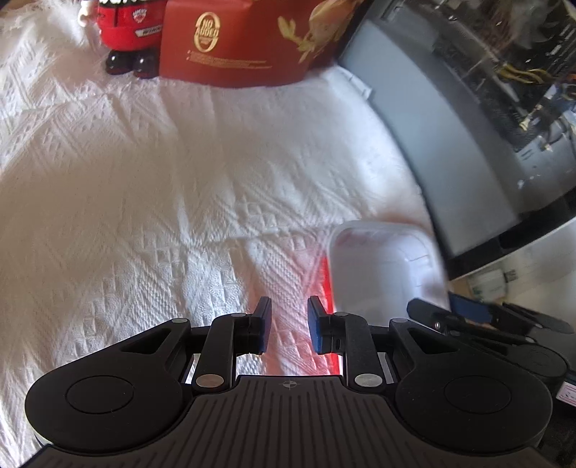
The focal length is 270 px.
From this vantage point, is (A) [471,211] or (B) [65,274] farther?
(A) [471,211]

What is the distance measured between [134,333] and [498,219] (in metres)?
0.299

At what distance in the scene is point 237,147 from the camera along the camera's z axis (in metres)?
0.242

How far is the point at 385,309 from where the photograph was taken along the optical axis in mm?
204

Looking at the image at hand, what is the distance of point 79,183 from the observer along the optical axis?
0.177 meters

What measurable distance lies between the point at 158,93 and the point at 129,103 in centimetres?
3.6

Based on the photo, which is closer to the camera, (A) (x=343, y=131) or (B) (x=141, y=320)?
(B) (x=141, y=320)

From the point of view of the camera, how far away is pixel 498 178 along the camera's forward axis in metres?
0.178

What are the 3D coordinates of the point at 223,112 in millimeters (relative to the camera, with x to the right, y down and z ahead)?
(-69, -134, 256)

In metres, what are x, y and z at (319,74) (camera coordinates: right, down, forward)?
(0.044, -0.242, 0.339)

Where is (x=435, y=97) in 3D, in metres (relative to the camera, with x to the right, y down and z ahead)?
(0.150, -0.147, 0.220)

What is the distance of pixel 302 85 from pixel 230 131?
0.142 metres

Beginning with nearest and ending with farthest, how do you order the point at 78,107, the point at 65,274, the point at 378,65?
the point at 65,274, the point at 78,107, the point at 378,65

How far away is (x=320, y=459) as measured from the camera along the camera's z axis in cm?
3.8

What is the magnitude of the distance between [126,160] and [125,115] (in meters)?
0.063

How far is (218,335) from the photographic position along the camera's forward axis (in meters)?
0.085

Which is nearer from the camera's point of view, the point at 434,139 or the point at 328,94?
the point at 434,139

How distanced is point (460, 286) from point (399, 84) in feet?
0.797

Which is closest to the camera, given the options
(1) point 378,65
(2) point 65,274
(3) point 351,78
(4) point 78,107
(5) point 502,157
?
(2) point 65,274

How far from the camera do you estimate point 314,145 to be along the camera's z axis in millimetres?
272

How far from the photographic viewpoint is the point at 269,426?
0.047 meters

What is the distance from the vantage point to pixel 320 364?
184 mm

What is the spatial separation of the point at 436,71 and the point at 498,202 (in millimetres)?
147
